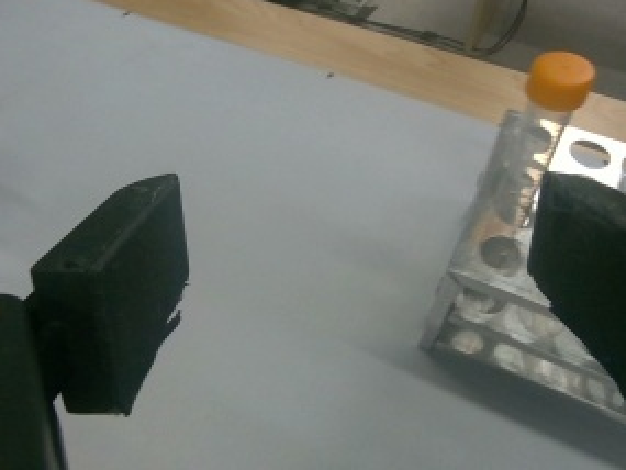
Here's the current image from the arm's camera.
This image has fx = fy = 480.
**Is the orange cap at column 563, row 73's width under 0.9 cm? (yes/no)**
No

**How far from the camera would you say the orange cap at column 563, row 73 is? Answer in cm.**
16.1 cm

